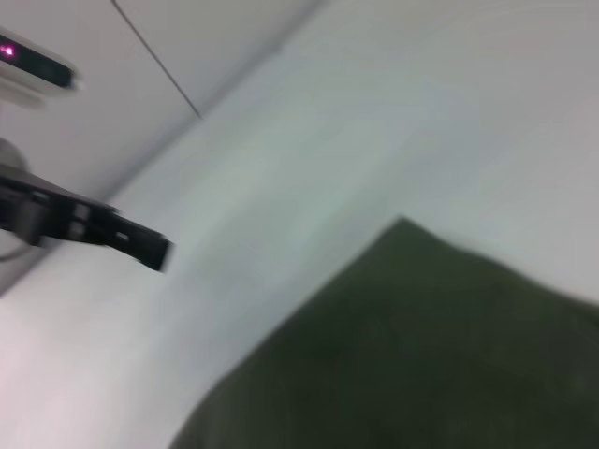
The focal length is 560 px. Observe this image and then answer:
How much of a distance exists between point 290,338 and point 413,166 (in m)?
0.18

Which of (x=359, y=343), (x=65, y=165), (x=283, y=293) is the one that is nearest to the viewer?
(x=359, y=343)

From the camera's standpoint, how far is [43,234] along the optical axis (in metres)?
0.32

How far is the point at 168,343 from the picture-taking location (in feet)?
1.60

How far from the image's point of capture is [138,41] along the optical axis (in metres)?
0.82

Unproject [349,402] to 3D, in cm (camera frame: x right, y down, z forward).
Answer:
(2.7, 10.5, 34.0)

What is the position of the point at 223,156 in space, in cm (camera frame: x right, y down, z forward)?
(-10.4, -8.9, 72.2)

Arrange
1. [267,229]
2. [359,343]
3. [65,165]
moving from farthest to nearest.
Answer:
[65,165]
[267,229]
[359,343]

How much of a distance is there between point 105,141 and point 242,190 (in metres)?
0.32

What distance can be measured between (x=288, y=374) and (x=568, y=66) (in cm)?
32.7

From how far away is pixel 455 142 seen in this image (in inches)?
18.52

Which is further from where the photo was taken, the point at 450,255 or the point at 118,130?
the point at 118,130

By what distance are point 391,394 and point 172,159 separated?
576mm

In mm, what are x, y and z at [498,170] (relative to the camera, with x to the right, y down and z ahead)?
(141, -41, 417)

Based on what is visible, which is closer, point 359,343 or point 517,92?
point 359,343

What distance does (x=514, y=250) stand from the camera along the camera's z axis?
35.6 centimetres

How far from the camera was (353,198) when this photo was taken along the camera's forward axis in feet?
1.61

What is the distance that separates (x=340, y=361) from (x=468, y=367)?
8.5 centimetres

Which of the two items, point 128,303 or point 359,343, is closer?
point 359,343

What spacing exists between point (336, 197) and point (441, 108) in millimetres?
126

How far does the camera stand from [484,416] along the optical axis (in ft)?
0.95

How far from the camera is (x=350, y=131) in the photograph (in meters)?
0.58

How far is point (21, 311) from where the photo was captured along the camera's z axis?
0.71 meters
